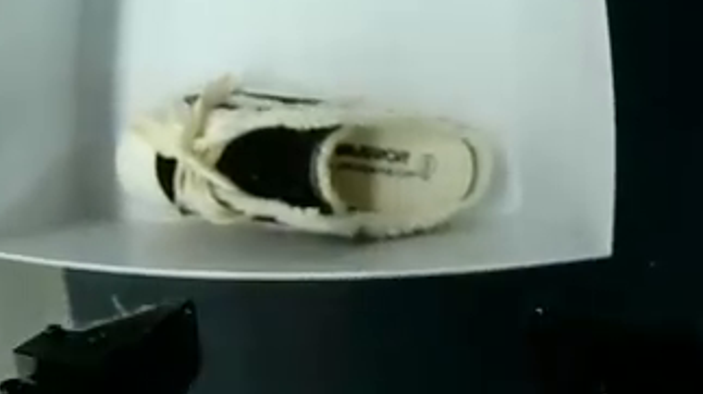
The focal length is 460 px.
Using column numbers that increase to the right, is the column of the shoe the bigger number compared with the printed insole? No.
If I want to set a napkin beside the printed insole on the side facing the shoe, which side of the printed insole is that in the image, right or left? Left.
